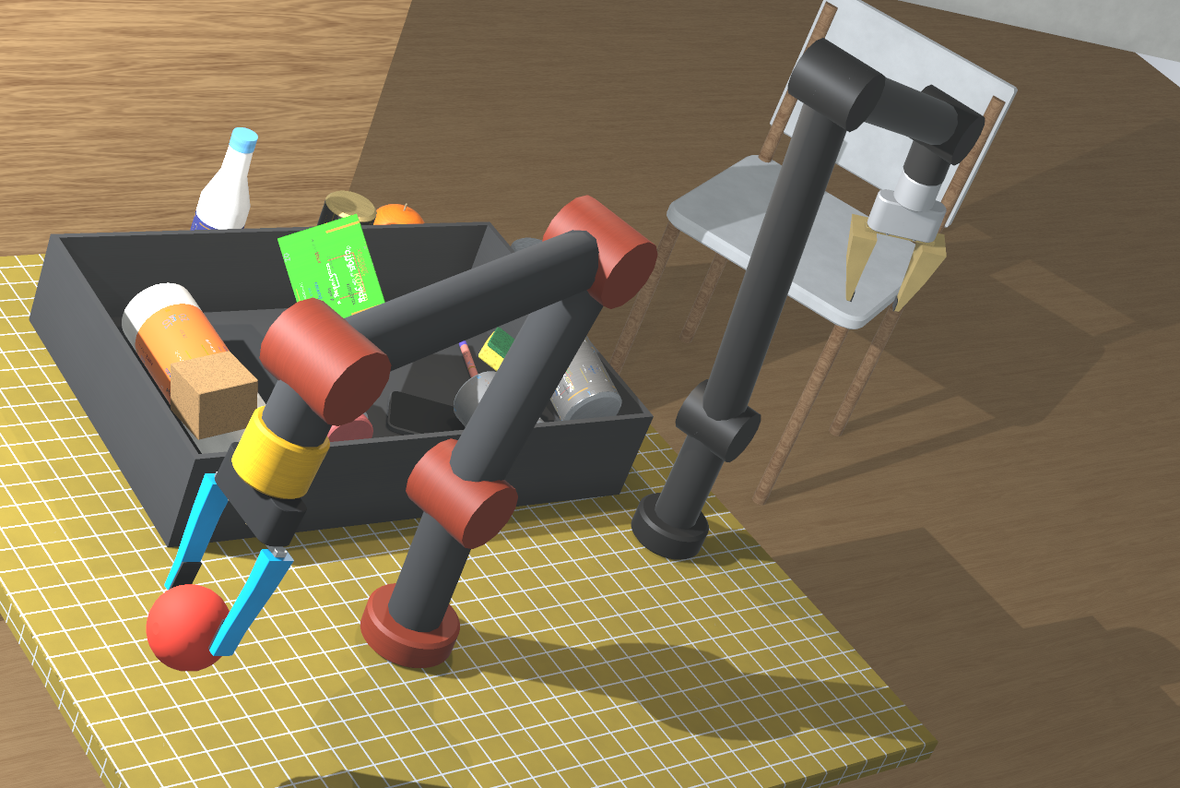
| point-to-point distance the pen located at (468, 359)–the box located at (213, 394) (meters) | 0.53 |
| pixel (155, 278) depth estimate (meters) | 2.76 |
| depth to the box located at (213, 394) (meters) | 2.47 |
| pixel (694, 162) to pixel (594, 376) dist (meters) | 3.06 |
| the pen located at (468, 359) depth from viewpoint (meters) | 2.93 |
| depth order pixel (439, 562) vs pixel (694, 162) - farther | pixel (694, 162) |
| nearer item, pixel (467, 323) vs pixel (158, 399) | pixel (467, 323) |
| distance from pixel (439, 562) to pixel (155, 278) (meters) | 0.60 |
